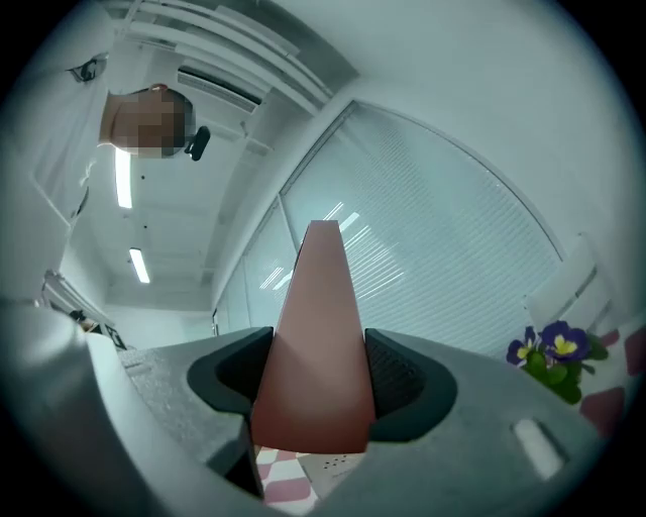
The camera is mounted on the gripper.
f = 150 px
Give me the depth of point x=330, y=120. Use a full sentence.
Relative to the camera, point x=330, y=120 sits at a depth of 1.002m.
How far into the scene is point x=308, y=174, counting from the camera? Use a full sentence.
Measured from the camera, point x=308, y=174 is 1.181m away.
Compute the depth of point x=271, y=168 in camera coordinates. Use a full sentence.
Measured from the camera, point x=271, y=168 is 1.648m away.
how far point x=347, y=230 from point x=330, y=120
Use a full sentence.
The vector from point x=347, y=230 to point x=330, y=120 has a length of 0.978m.
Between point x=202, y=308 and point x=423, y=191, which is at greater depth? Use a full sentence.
Between point x=423, y=191 and point x=202, y=308, the one that lies farther from the camera is point x=202, y=308.
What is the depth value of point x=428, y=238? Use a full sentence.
The distance between the lens and point x=428, y=238 is 0.534m.
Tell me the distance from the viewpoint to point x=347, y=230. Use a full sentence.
From the lens, point x=347, y=230 is about 0.827m away.
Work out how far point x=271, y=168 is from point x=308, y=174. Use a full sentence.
A straight line from point x=271, y=168 to point x=308, y=174 would be 0.778m long.
